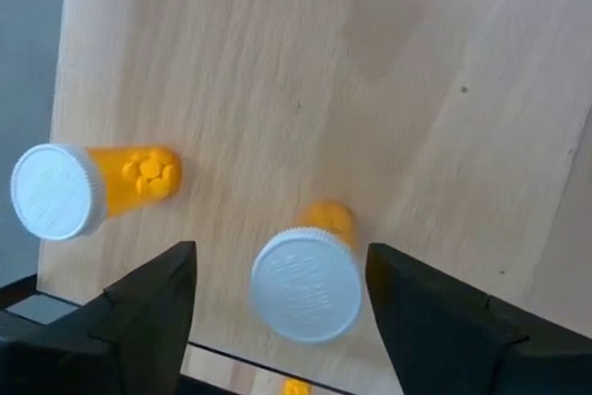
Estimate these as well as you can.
For the fingertips to be even with the small orange bottle seen at <77, 183>, the arm must advance 0.5 cm.
The lateral and vertical move bringing the gripper in line with the small orange bottle seen at <77, 183> is 5.6 cm to the left and 2.1 cm up.
